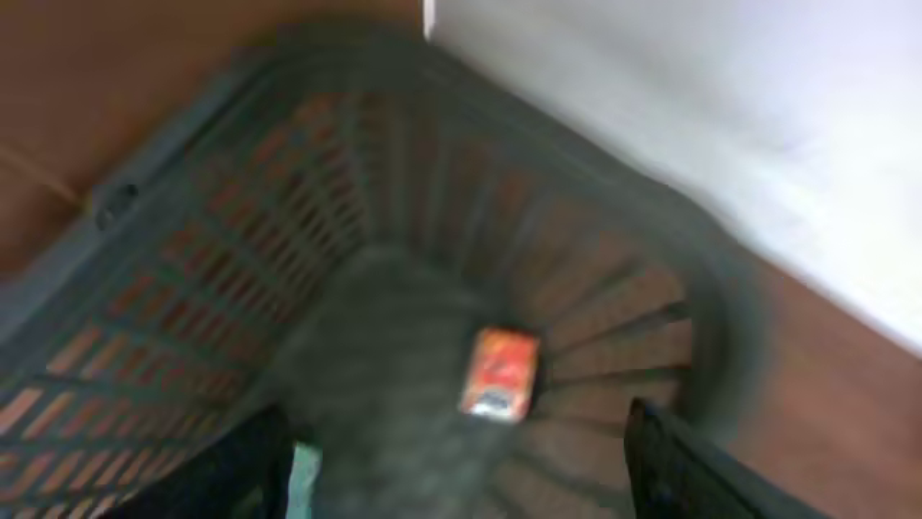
Operator: Direction check: does moving the dark basket seen at (216, 188) to the small orange-red pack mean going left or right in the image?
Robot: right
Operator: do the fingertips overshoot the small orange-red pack when the gripper goes 0.61 metres forward?
Robot: yep
Operator: The dark basket seen at (216, 188) stays put while the small orange-red pack is moved to it. Is that move closer to the camera or farther from the camera?
Robot: closer
Operator: The dark basket seen at (216, 188) remains still. In the picture, must the small orange-red pack travel down or up to get to it?
Robot: up
